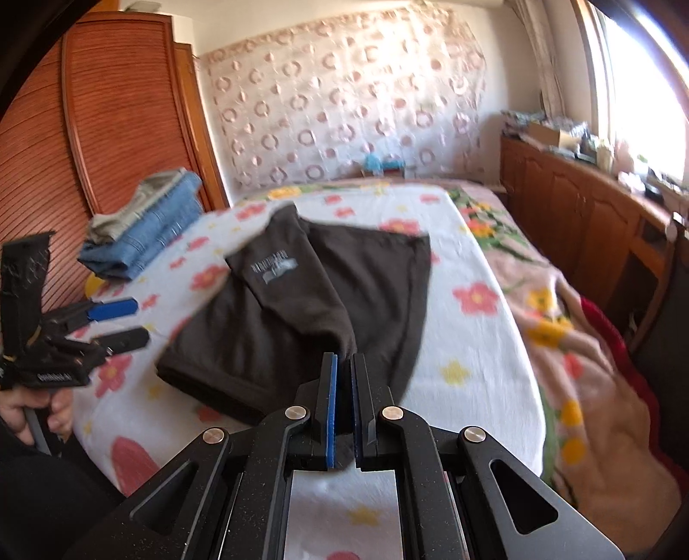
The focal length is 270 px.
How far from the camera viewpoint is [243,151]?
2.161 metres

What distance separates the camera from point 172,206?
1.490 feet

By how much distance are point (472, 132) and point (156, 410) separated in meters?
2.444

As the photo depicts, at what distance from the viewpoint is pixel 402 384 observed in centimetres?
17.1

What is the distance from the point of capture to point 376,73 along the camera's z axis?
1603 mm

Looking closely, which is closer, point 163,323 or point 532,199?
point 163,323

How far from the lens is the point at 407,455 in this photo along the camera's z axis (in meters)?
0.059

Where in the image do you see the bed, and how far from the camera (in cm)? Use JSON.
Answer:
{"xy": [482, 344], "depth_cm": 18.7}

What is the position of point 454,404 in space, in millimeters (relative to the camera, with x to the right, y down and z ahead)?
(70, 68, 154)

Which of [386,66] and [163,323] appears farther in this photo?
[386,66]

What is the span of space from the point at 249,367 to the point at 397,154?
89.38 inches

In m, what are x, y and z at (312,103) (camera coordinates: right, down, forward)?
(-0.245, -1.572, 1.827)

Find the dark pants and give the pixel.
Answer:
[301, 310]

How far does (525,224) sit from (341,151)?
156.9 cm

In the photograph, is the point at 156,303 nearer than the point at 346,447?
No

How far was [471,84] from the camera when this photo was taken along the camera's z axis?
1494 mm

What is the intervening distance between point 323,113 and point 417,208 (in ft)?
6.641

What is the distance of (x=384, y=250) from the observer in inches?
11.46

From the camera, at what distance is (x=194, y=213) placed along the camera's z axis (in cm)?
53.7
